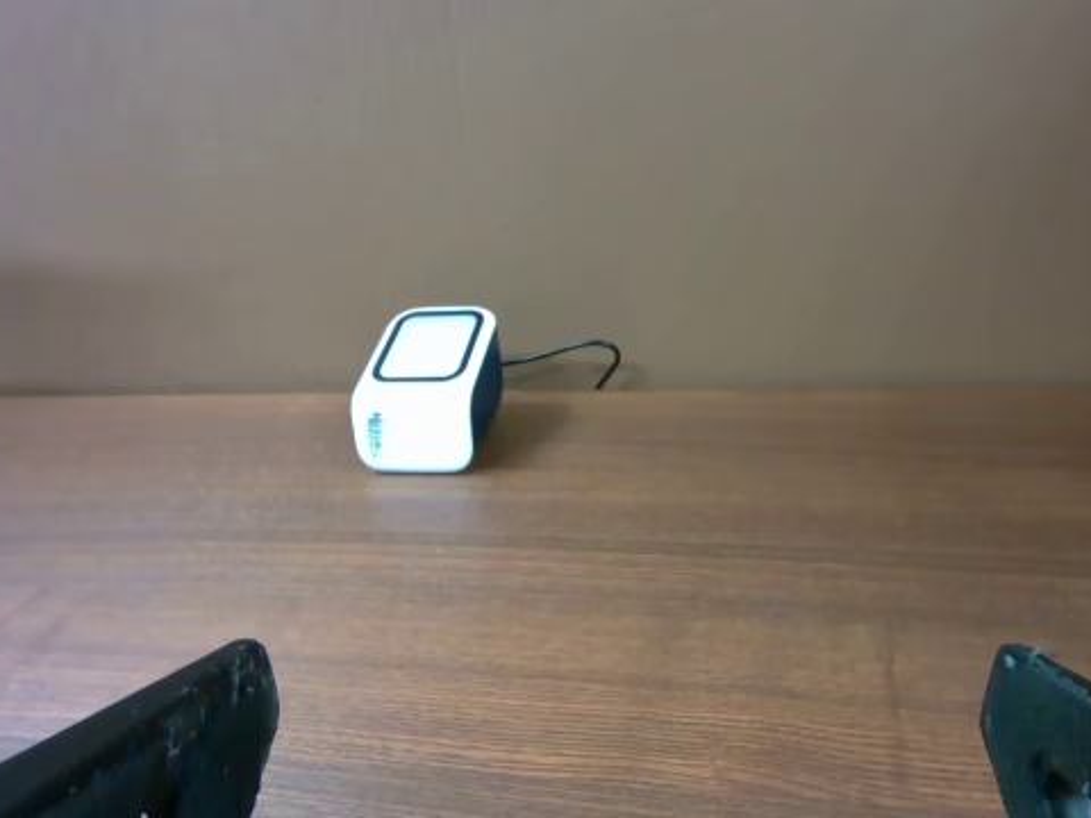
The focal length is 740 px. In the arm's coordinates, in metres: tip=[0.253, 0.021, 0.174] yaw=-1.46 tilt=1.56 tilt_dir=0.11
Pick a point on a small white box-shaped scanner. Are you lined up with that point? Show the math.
Small white box-shaped scanner: at (426, 394)
Spot straight below the gripper: below the image
Offset right in the image ≈ -0.151 m
Offset up in the image ≈ 0.395 m
Image right, in the arm's axes = (cos(yaw), sin(yaw)) = (cos(-1.46), sin(-1.46)) = (0.111, -0.994)
Image up, in the arm's axes = (-sin(yaw), cos(yaw)) = (0.994, 0.111)
Move = offset right × image right + offset up × image up = -0.151 × (0.111, -0.994) + 0.395 × (0.994, 0.111) = (0.376, 0.194) m
Goal = tip + move = (0.253, 0.021) + (0.376, 0.194) = (0.629, 0.215) m
Length of the move = √(0.376² + 0.194²) = 0.423 m
Lined up (within 0.02 m)? 0.423 ≥ 0.02, so no
